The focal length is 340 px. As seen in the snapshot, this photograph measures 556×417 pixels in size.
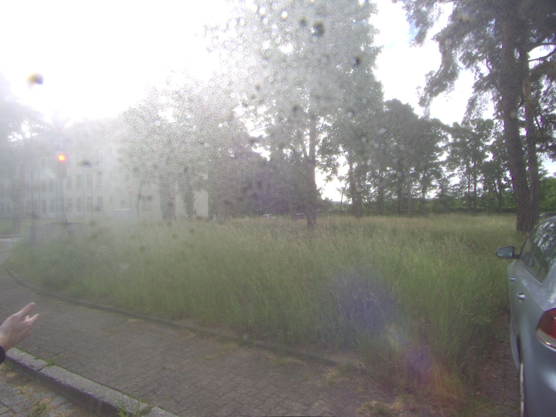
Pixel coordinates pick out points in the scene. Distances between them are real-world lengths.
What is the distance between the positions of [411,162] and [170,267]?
42059mm

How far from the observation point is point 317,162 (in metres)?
22.3

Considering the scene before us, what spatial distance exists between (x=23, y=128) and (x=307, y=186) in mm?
22924

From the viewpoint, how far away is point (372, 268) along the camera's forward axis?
433 cm

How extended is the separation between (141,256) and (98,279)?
80 centimetres

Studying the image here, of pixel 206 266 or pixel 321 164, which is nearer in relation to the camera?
pixel 206 266

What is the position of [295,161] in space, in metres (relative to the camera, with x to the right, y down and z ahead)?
(1.07, -2.72, 20.34)

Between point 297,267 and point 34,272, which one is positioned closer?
point 297,267

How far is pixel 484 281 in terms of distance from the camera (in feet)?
17.1

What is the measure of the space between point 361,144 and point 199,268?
16.4 metres

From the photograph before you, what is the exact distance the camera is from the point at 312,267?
499cm

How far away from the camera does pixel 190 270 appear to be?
5298 millimetres

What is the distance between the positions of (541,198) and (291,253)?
1868cm

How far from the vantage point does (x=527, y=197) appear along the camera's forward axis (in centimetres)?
1011

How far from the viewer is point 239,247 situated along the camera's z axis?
4795mm

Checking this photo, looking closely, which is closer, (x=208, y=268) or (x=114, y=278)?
(x=208, y=268)

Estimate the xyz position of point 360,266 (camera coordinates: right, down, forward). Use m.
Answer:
(1.14, 0.76, 4.62)

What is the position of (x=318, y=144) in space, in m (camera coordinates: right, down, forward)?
(2.59, -3.89, 21.31)

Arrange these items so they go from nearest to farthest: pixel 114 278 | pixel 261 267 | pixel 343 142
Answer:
pixel 261 267
pixel 114 278
pixel 343 142

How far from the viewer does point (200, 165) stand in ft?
84.9

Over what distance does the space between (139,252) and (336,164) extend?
52.9 feet

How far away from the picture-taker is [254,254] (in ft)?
17.0

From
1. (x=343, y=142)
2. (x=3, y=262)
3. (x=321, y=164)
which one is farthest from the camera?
(x=321, y=164)
